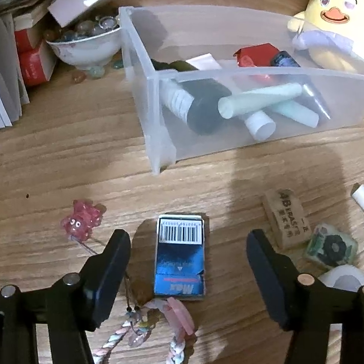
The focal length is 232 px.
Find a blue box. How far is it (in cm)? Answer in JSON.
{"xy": [181, 259], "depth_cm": 12.1}
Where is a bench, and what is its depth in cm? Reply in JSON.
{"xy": [263, 173], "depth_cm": 17.0}
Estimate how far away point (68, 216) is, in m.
0.137
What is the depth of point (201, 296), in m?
0.111
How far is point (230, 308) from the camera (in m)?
0.112
